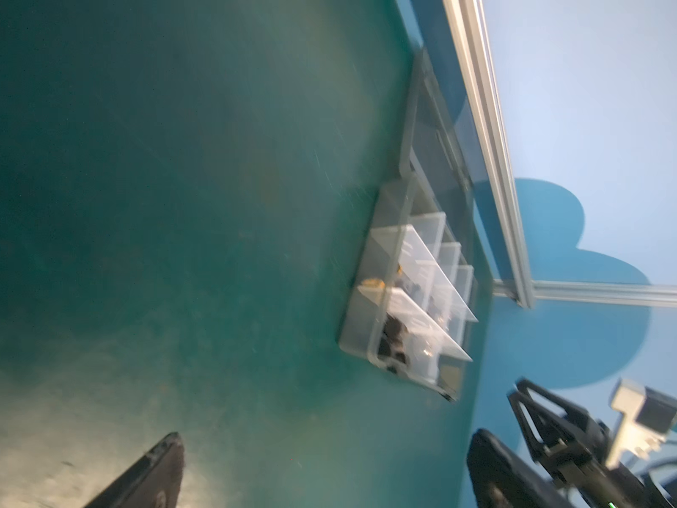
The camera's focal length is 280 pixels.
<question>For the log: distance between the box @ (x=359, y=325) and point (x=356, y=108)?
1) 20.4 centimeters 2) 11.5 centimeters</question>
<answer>1) 20.4 centimeters</answer>
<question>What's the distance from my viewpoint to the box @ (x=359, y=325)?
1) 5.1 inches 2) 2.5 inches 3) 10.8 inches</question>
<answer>3) 10.8 inches</answer>
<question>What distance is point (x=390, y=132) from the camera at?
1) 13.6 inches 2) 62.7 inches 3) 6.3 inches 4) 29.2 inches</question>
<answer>1) 13.6 inches</answer>
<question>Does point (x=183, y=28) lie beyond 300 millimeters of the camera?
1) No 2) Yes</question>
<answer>1) No</answer>
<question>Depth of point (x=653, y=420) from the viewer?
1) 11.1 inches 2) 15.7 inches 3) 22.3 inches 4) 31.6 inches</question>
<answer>1) 11.1 inches</answer>
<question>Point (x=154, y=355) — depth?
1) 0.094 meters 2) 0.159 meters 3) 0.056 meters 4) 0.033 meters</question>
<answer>2) 0.159 meters</answer>
